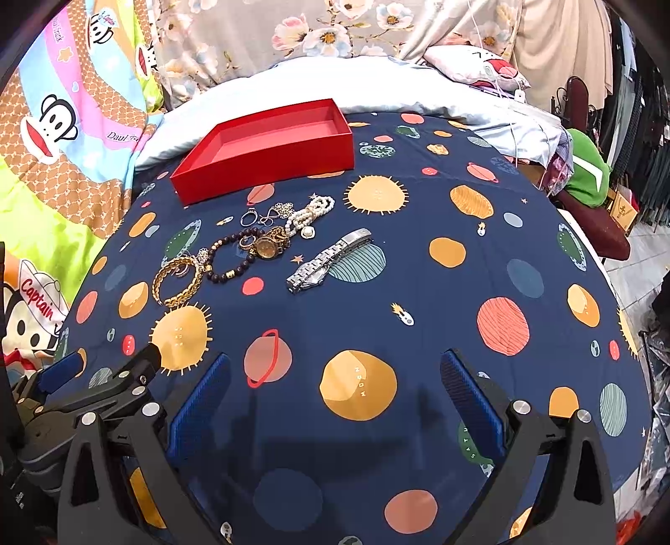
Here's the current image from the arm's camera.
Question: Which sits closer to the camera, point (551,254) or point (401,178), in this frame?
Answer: Of point (551,254) and point (401,178), the one in front from the camera's view is point (551,254).

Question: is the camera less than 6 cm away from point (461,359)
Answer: No

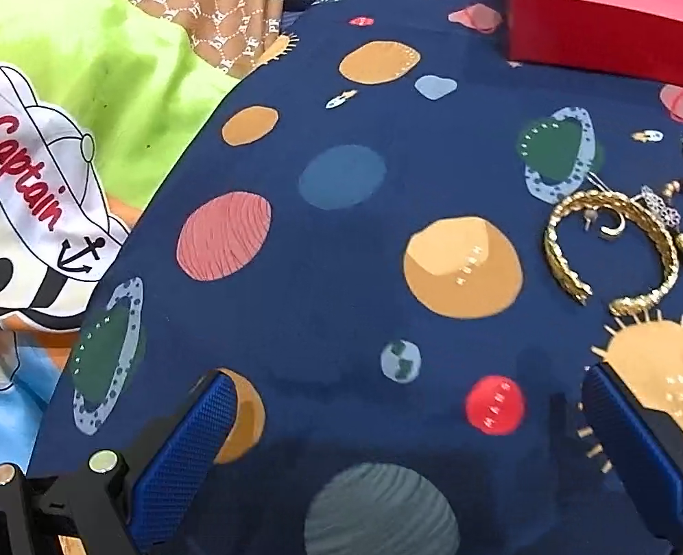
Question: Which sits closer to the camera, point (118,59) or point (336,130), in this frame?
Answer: Of point (118,59) and point (336,130), the one in front from the camera's view is point (336,130).

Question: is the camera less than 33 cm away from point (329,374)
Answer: Yes

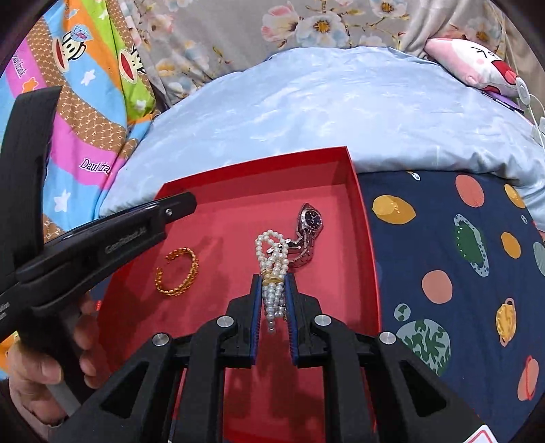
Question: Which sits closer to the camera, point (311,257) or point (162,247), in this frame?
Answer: Of point (311,257) and point (162,247), the one in front from the camera's view is point (311,257).

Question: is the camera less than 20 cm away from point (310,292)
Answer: Yes

